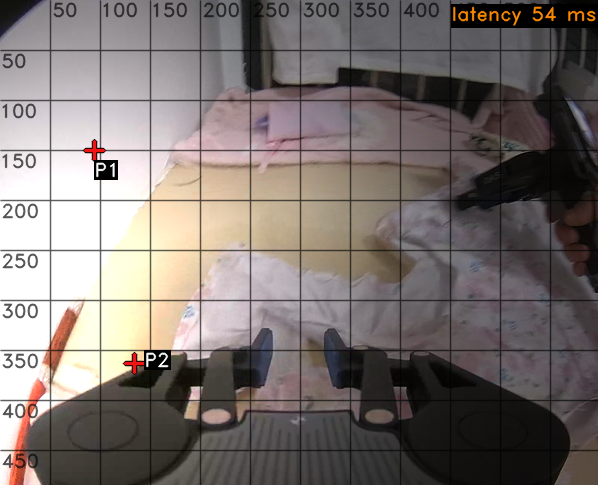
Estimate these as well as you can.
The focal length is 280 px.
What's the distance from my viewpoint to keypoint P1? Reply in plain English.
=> Close to 8.1 in.
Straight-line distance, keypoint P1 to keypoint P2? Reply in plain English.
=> Around 8.4 in, point to point.
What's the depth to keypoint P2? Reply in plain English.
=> Looks like 6.5 in.
